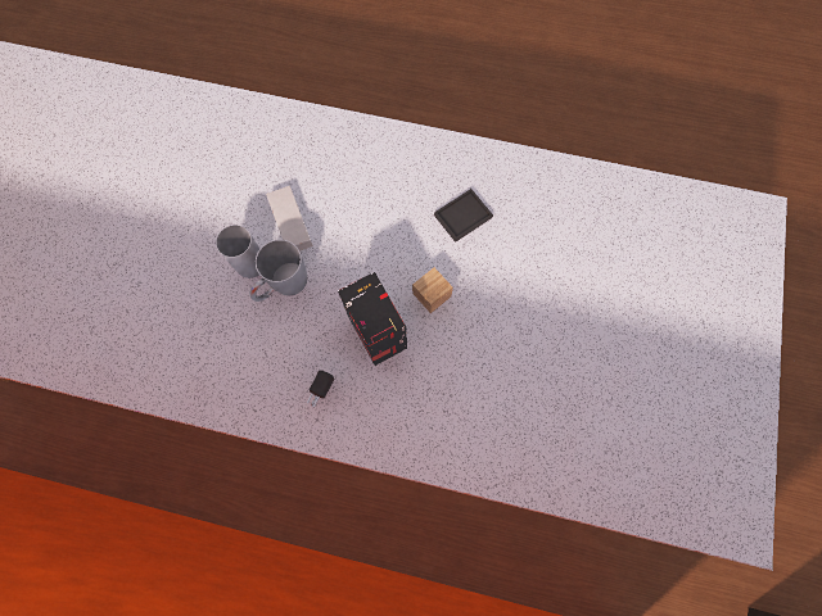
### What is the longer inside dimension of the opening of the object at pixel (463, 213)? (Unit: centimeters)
7.9

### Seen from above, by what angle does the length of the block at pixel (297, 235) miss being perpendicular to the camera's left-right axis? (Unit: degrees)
20

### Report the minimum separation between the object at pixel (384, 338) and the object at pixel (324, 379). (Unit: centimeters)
7.1

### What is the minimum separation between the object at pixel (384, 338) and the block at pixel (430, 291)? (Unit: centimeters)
5.8

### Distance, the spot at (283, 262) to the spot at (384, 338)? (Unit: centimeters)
29.6

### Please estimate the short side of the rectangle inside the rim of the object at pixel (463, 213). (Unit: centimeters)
6.0

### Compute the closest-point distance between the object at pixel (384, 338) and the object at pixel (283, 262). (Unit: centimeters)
9.3

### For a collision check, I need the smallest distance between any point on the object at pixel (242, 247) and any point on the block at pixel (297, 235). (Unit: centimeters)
4.2

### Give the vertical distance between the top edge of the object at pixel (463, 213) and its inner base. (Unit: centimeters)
0.8

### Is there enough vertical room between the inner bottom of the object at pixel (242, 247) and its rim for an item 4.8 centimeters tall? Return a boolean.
True

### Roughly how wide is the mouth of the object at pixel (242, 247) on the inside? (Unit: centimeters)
5.8

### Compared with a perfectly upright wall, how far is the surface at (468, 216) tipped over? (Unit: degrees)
90

